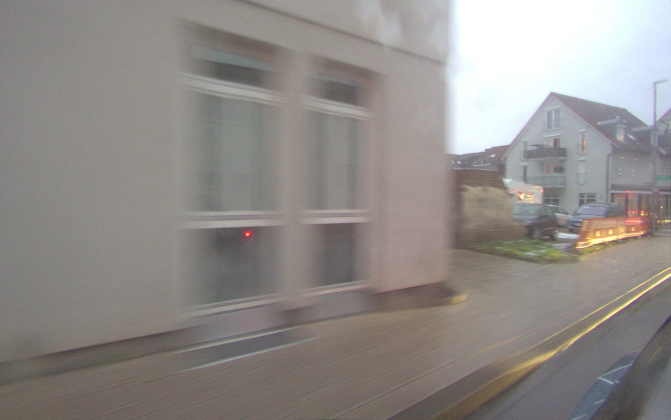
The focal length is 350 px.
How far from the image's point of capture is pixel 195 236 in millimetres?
3332

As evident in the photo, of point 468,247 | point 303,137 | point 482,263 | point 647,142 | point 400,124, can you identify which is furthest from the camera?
point 647,142

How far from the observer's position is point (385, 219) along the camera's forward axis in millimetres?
4415

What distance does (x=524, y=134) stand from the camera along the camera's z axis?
39.5 meters

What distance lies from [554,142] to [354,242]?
4021 cm

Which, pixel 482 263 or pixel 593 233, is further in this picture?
pixel 593 233

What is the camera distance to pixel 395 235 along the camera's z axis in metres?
4.48

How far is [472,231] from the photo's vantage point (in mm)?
10734

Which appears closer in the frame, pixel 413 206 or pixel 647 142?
pixel 413 206

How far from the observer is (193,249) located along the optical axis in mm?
3253

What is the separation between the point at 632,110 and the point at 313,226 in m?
52.9

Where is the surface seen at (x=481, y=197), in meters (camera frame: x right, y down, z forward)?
(4.75, -0.25, 10.94)

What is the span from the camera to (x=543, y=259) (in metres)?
9.09

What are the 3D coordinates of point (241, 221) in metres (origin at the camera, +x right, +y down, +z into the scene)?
(-0.94, 0.16, 3.62)

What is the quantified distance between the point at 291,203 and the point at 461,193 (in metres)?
8.33

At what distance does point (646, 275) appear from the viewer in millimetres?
7731

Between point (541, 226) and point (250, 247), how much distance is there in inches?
503

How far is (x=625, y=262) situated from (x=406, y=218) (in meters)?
8.54

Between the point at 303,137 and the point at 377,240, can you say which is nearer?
the point at 303,137

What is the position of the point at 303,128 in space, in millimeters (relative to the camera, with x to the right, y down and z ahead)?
(-292, -795, 3729)

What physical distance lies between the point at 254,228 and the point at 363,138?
1779mm

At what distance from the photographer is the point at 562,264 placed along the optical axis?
8.81 meters

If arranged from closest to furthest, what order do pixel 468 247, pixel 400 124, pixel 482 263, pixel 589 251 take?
pixel 400 124 → pixel 482 263 → pixel 468 247 → pixel 589 251
